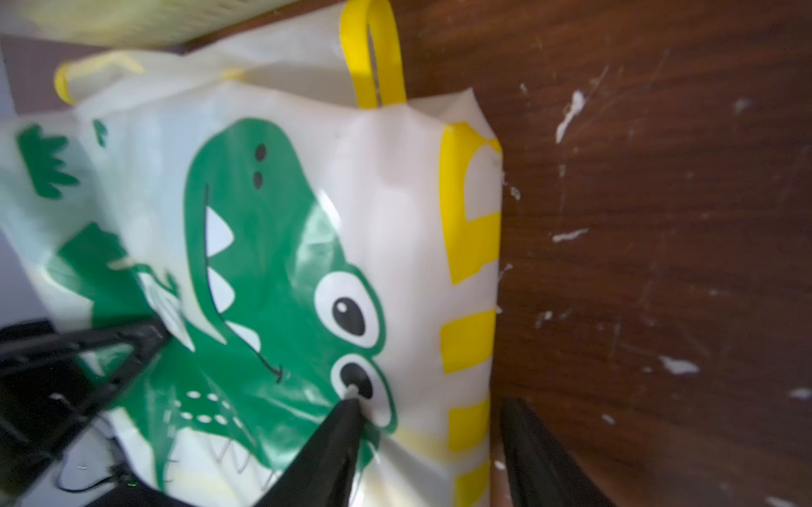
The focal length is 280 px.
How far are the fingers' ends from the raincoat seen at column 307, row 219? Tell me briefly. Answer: The distance separating the raincoat seen at column 307, row 219 from the fingertips is 7.1 cm.
